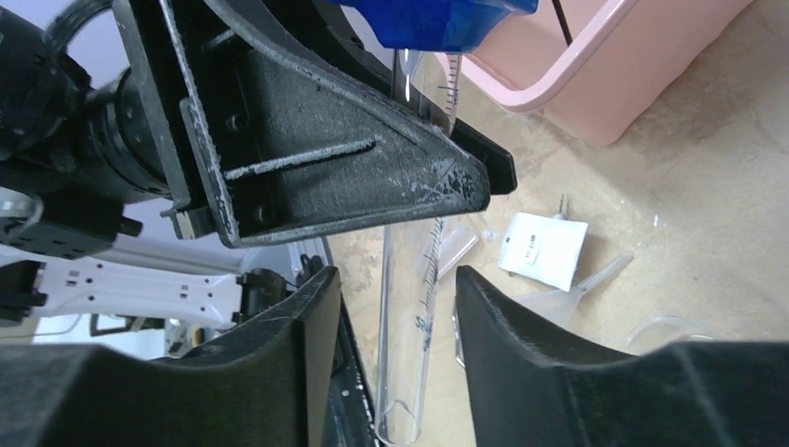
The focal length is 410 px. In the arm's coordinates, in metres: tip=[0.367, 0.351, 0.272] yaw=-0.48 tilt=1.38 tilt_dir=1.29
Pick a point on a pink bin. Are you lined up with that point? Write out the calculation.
Pink bin: at (593, 83)
Spot straight below the gripper: (397, 271)
Offset right in the picture ≈ 0.043 m
Offset up in the picture ≈ 0.154 m
Picture right, in the arm's axes = (cos(yaw), sin(yaw)) = (cos(-0.48), sin(-0.48)) = (0.887, -0.462)
Picture up, in the arm's axes = (-sin(yaw), cos(yaw)) = (0.462, 0.887)
Move = offset right × picture right + offset up × picture up = 0.043 × (0.887, -0.462) + 0.154 × (0.462, 0.887) = (0.109, 0.117) m
New position = tip + move = (0.367, 0.351) + (0.109, 0.117) = (0.476, 0.468) m
Length of the move = √(0.109² + 0.117²) = 0.160 m
Lined up (within 0.02 m)? 0.160 ≥ 0.02, so no
